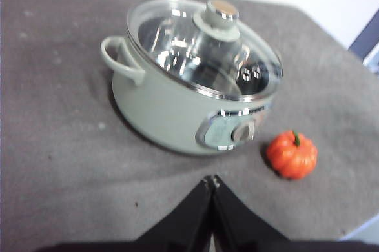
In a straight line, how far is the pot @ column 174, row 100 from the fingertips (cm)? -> roughly 23.8 centimeters
